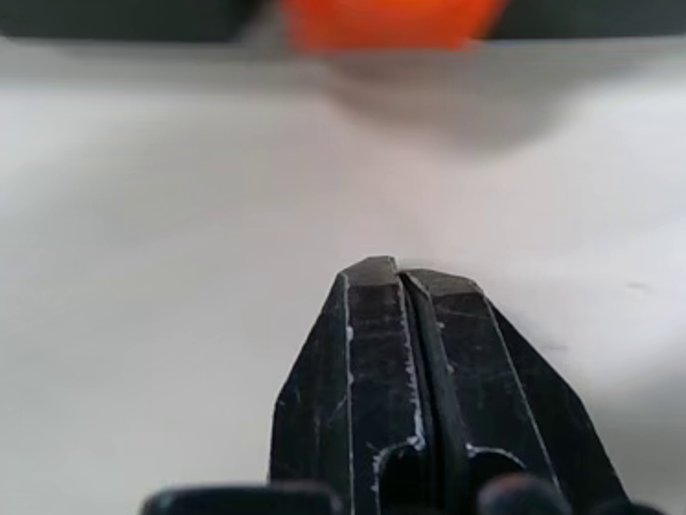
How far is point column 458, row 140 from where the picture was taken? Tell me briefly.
It's roughly 0.116 m from the lens.
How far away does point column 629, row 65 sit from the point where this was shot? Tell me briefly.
Estimated at 0.123 m.
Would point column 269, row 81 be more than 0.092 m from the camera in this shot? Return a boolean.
true
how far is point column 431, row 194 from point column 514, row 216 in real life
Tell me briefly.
Roughly 0.013 m in a straight line.
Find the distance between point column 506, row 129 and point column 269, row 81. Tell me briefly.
The distance is about 0.039 m.
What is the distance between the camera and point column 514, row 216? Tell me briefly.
Maybe 0.112 m.
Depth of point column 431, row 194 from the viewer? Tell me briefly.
Its depth is about 0.112 m.
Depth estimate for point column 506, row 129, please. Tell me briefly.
Point column 506, row 129 sits about 0.117 m away.
